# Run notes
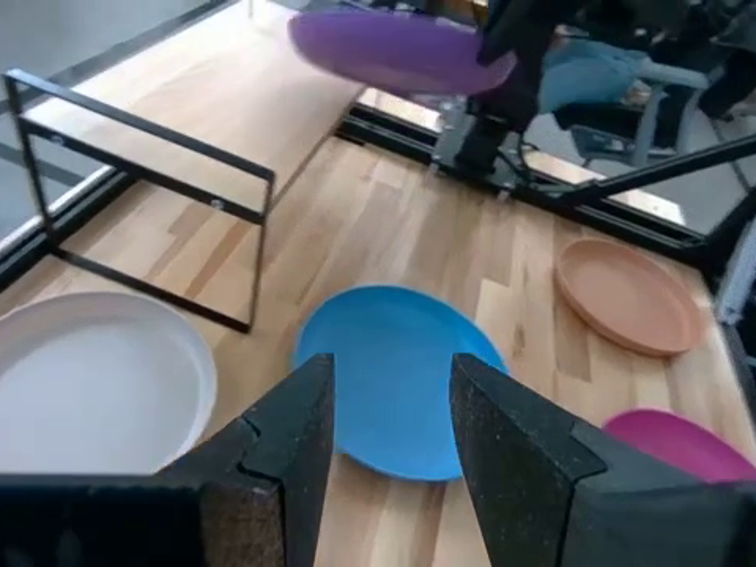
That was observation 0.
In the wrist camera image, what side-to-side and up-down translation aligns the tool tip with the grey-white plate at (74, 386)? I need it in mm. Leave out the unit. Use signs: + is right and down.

[-226, +150]

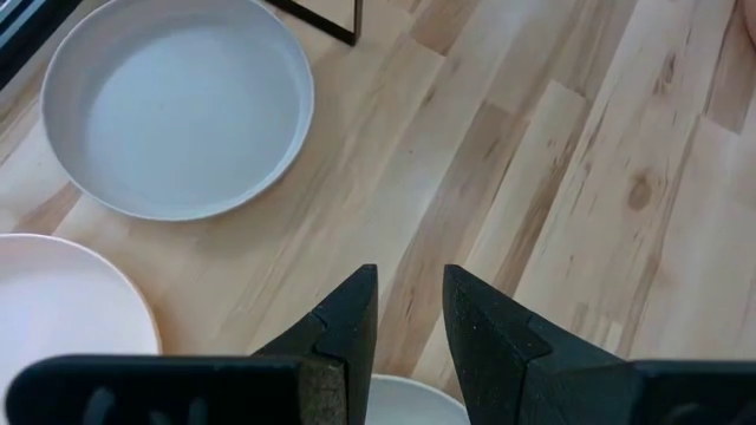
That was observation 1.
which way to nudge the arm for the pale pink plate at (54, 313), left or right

left

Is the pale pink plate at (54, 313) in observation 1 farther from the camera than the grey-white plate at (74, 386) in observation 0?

No

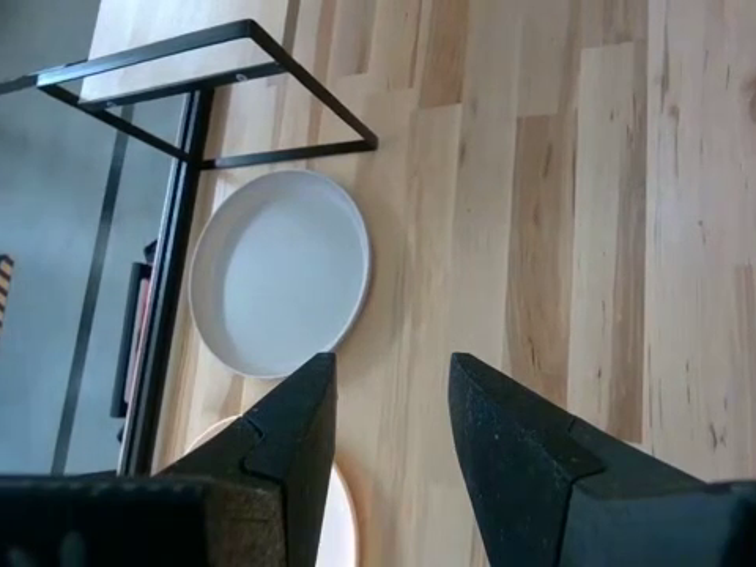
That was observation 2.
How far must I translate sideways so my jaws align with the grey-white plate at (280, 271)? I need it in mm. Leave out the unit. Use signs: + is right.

-78

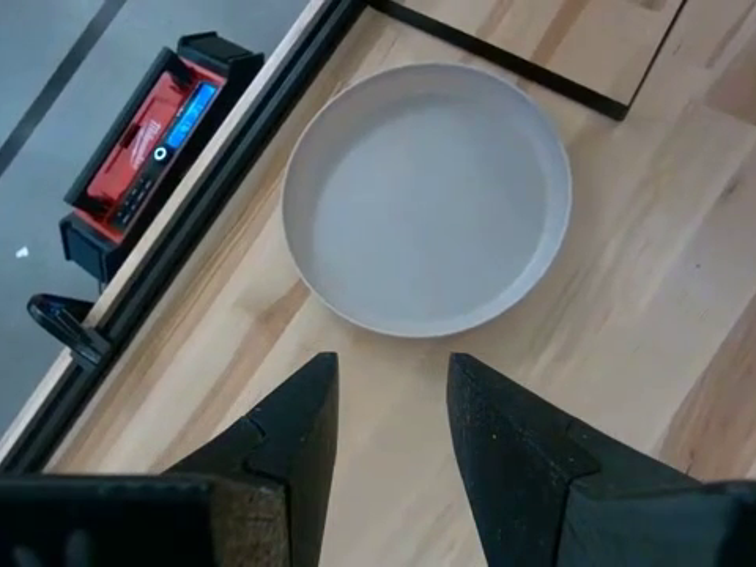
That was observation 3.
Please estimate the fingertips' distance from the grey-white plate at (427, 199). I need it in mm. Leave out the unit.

253

